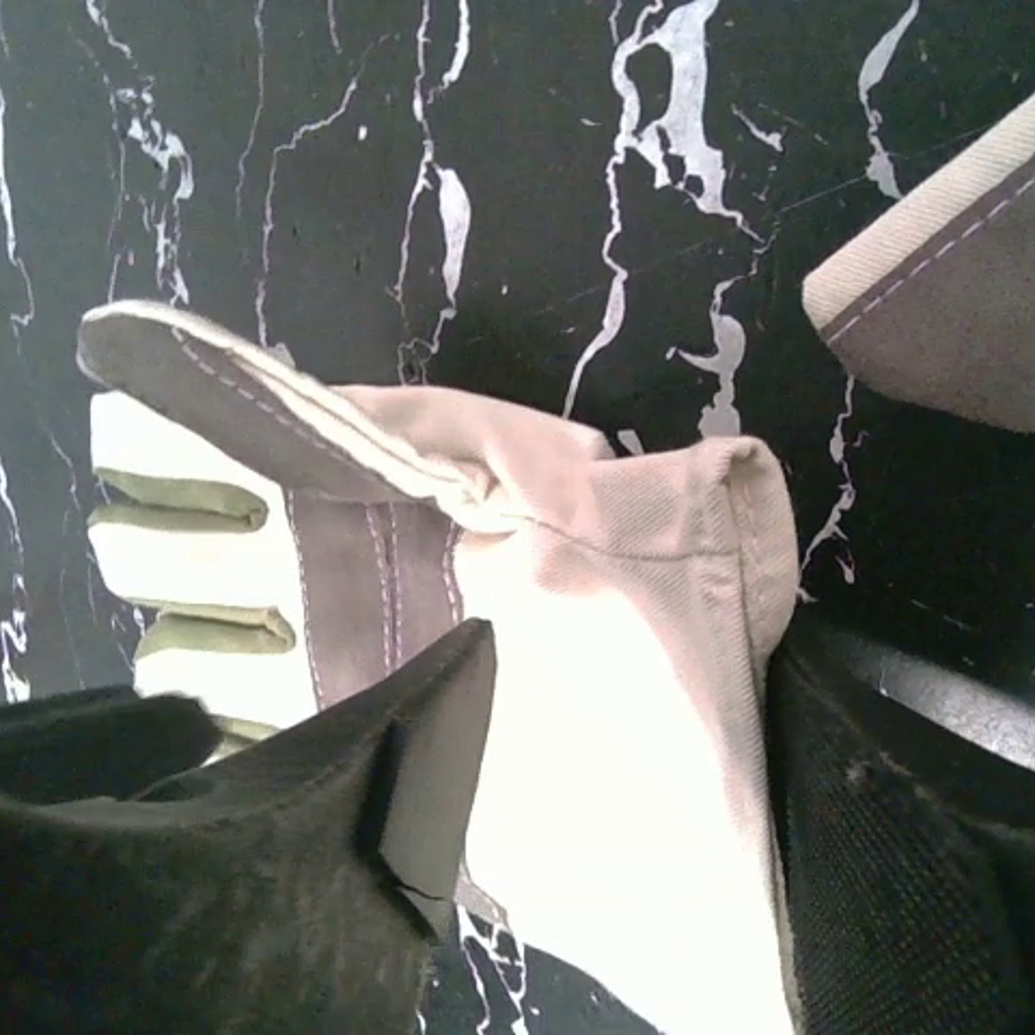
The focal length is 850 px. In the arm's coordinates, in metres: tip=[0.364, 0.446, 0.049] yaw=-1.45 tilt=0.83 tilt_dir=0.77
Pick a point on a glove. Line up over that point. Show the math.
Glove: at (309, 529)
Spot straight below the gripper: (625, 637)
Offset right in the picture: about -0.112 m
Offset up in the picture: about 0.001 m
Picture right, in the arm's axes = (cos(yaw), sin(yaw)) = (cos(-1.45), sin(-1.45)) = (0.121, -0.993)
Picture up, in the arm's axes = (-sin(yaw), cos(yaw)) = (0.993, 0.121)
Move = offset right * picture right + offset up * picture up = -0.112 * (0.121, -0.993) + 0.001 * (0.993, 0.121) = (-0.013, 0.111) m
Goal = tip + move = (0.364, 0.446) + (-0.013, 0.111) = (0.351, 0.557) m
Distance to move = sqrt((-0.013)^2 + 0.111^2) = 0.112 m
Lined up already (within 0.02 m)? 0.112 >= 0.02, so no
